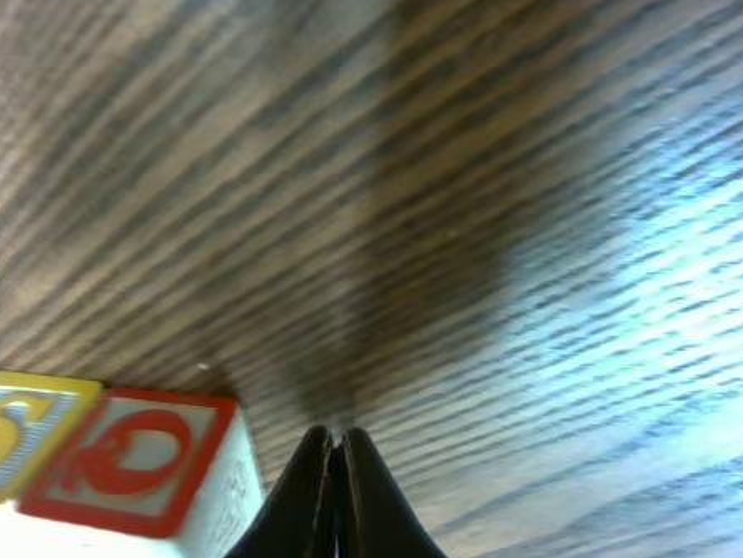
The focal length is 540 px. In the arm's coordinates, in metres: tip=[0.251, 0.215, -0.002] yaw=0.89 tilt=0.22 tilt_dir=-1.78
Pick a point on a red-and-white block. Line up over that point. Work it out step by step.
Red-and-white block: at (147, 478)
Spot straight below the gripper: (342, 421)
Offset right in the picture ≈ -0.029 m
Offset up in the picture ≈ 0.001 m
Picture right, in the arm's axes = (cos(yaw), sin(yaw)) = (cos(0.89), sin(0.89)) = (0.629, 0.777)
Picture up, in the arm's axes = (-sin(yaw), cos(yaw)) = (-0.777, 0.629)
Move = offset right × picture right + offset up × picture up = -0.029 × (0.629, 0.777) + 0.001 × (-0.777, 0.629) = (-0.019, -0.022) m
New position = tip + move = (0.251, 0.215) + (-0.019, -0.022) = (0.232, 0.193) m
Distance to move = √((-0.019)² + (-0.022)²) = 0.029 m
Lined up already (within 0.02 m)? 0.029 ≥ 0.02, so no
